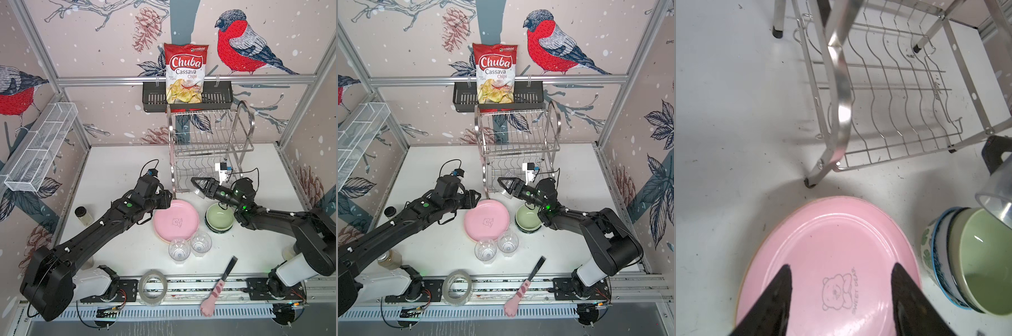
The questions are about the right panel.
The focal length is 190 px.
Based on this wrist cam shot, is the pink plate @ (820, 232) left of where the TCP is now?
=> Yes
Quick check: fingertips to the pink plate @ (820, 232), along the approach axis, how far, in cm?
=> 10.3 cm
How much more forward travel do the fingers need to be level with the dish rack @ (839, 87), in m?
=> 0.080 m
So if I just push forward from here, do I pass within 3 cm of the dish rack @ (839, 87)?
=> No
